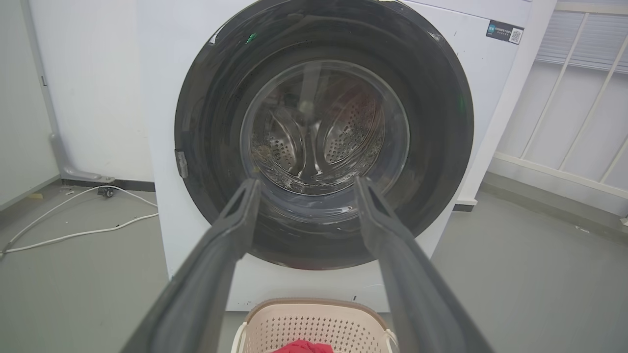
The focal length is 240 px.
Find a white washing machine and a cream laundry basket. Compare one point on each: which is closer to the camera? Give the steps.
White washing machine: pixel (308, 93), depth: about 42.0 cm
Cream laundry basket: pixel (339, 324), depth: about 54.5 cm
Comparison: 42.0 < 54.5
Closer: white washing machine
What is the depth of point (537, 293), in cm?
80.0
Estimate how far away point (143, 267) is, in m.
0.717
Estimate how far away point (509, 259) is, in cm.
95.2
